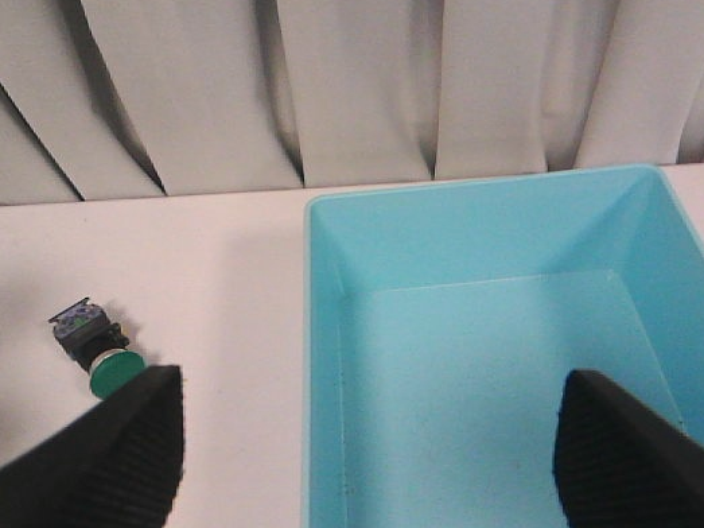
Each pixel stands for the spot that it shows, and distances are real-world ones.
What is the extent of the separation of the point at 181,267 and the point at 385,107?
0.215m

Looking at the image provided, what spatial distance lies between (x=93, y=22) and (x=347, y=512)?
0.362 m

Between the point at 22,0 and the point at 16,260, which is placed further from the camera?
the point at 16,260

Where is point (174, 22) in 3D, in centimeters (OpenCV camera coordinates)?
(-12.0, -16.3, 45.2)

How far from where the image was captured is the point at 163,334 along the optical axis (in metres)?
0.517

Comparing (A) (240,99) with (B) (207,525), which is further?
(A) (240,99)

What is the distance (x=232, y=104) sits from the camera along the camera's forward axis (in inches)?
20.32

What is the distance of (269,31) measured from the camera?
1.602 ft

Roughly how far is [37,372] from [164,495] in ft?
1.476

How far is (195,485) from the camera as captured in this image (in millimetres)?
435

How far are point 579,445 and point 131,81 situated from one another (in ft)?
1.539

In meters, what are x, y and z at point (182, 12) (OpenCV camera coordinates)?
(-0.113, -0.167, 0.447)

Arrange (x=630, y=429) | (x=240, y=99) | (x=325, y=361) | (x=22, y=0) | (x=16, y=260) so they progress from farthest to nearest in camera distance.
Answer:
1. (x=16, y=260)
2. (x=240, y=99)
3. (x=22, y=0)
4. (x=325, y=361)
5. (x=630, y=429)

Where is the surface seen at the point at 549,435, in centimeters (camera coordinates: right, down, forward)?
(12.7, 11.0, 42.4)

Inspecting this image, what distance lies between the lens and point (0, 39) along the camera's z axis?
0.468 m

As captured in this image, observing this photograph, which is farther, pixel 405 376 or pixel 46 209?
pixel 46 209

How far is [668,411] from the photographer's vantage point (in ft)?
1.392

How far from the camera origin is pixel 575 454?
4.21 inches

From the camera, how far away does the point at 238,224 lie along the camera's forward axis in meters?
0.587

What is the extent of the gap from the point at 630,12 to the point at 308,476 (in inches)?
14.72

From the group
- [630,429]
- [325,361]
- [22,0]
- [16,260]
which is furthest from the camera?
[16,260]

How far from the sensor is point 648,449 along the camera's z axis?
0.086 m

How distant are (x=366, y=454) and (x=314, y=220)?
156mm
